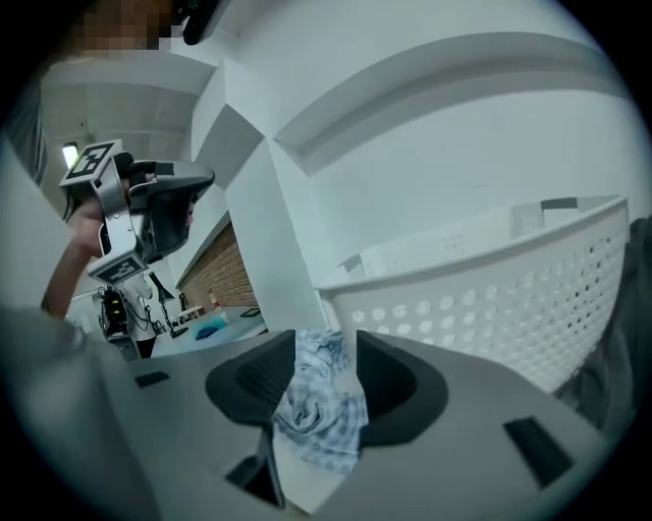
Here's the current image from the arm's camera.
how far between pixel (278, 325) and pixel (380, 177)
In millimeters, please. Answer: about 704 millimeters
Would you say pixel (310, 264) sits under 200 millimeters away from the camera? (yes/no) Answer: no
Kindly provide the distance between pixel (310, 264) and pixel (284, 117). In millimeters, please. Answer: about 529 millimeters
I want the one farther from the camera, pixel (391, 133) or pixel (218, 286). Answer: pixel (218, 286)
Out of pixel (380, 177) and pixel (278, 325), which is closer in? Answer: pixel (380, 177)
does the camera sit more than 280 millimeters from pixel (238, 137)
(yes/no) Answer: yes
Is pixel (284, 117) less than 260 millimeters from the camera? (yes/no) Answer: no
